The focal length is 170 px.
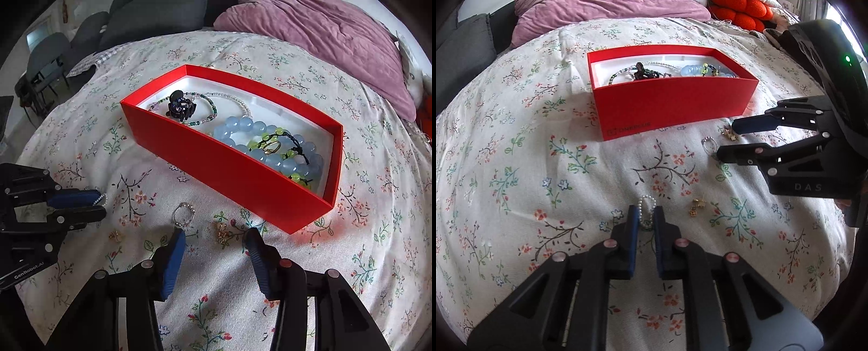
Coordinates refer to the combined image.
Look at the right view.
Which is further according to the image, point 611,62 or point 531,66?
point 531,66

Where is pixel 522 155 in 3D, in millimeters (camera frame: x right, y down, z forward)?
(-123, -14, 132)

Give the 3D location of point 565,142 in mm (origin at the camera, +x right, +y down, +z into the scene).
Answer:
(-74, -26, 141)

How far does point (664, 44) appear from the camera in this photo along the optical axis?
0.28 metres

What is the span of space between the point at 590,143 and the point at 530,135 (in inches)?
2.86

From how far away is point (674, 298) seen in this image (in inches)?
3.30

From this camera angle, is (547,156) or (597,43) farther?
(597,43)

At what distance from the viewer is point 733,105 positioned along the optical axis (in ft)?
0.53

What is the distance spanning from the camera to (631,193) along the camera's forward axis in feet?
0.41

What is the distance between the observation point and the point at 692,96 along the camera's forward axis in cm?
13.7

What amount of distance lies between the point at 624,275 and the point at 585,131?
133 mm

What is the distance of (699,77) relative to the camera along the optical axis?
12.0cm

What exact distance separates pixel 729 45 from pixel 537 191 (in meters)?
0.53

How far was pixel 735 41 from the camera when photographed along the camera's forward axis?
316 millimetres

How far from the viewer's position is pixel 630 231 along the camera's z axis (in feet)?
0.29

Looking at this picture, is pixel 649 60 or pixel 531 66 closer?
pixel 649 60

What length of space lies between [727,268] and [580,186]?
0.11 meters
